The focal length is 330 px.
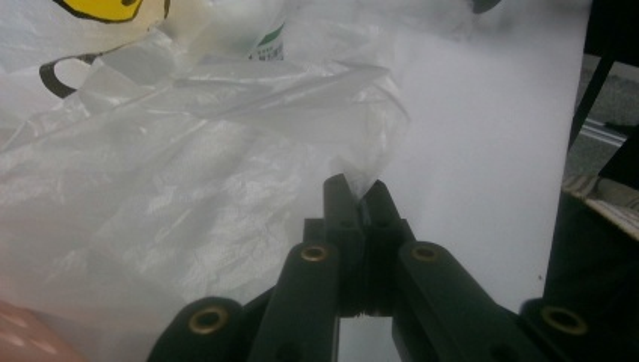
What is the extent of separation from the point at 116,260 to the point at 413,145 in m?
0.16

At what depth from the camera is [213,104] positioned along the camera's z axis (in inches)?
7.15

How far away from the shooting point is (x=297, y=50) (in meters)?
0.23

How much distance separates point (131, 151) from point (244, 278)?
0.305 feet

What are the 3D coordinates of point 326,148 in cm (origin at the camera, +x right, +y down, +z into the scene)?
(0.3, -1.7, 17.1)

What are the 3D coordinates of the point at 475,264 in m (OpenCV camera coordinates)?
(0.078, 0.042, 0.162)

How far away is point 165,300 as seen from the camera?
12.1 cm

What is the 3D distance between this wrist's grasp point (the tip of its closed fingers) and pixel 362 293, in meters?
0.04

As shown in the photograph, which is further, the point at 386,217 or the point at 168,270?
the point at 168,270

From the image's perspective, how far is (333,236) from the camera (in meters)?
0.08

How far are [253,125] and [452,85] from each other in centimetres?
13.9

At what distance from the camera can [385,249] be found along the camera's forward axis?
0.08 meters

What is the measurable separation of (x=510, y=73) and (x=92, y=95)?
0.27 meters

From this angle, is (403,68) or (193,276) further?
(403,68)

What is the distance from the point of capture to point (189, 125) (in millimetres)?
176

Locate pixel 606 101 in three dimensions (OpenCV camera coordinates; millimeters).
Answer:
(773, -214, 875)

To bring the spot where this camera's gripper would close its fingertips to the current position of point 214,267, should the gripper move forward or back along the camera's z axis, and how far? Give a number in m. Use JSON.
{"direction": "forward", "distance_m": 0.021}

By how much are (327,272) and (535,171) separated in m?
0.18

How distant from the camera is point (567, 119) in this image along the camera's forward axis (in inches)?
8.27

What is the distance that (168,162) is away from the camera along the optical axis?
0.17 metres

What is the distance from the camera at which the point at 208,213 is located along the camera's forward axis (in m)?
0.15

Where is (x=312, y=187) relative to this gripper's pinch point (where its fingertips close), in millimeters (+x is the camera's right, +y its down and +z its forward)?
(-13, -4, 47)

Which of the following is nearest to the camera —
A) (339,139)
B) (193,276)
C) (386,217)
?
(386,217)

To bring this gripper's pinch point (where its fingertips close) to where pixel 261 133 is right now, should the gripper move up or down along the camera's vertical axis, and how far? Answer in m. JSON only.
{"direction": "up", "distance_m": 0.033}

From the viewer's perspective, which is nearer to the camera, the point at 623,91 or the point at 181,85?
the point at 181,85

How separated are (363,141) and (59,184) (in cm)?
15.1

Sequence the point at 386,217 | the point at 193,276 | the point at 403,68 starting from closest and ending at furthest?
the point at 386,217 < the point at 193,276 < the point at 403,68
